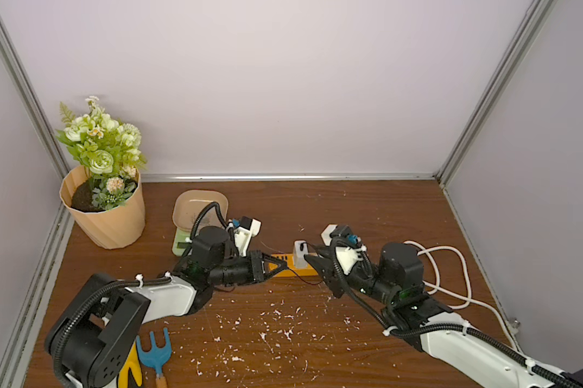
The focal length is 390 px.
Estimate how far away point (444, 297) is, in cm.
96.3
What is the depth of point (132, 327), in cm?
51.2
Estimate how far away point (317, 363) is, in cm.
87.1
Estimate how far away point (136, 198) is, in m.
0.95
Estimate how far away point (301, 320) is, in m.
0.94
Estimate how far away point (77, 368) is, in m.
0.50
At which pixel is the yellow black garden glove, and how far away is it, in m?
(133, 368), 0.847 m
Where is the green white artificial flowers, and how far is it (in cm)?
(108, 152), 92.0 cm
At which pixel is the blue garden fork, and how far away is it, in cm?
(154, 355), 87.0 cm
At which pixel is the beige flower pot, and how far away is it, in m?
(109, 207), 0.921 m
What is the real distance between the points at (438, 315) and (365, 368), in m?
0.32
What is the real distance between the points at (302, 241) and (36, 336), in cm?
67.1
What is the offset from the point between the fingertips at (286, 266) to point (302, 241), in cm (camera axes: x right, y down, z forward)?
5.0, -4.9, 9.6
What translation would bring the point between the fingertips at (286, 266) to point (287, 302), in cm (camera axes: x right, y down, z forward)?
1.6, 10.0, 9.9
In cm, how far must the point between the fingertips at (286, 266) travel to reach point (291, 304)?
14.6
